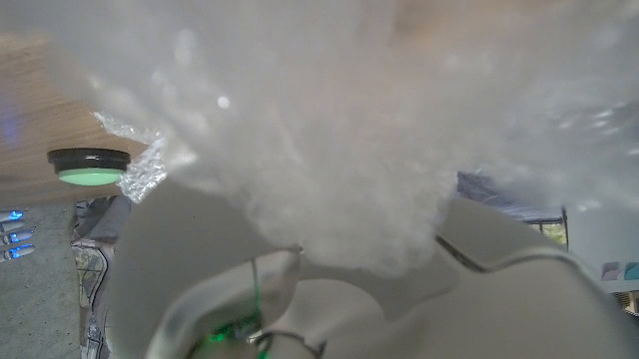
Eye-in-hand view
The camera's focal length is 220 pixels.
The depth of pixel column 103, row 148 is 31 centimetres.
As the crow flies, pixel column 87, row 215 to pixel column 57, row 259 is 16 centimetres.
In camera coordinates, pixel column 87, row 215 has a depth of 85 centimetres.
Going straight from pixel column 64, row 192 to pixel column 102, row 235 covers 25 centimetres.
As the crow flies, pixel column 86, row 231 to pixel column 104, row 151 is 77 centimetres.
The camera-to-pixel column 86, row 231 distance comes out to 82 centimetres.
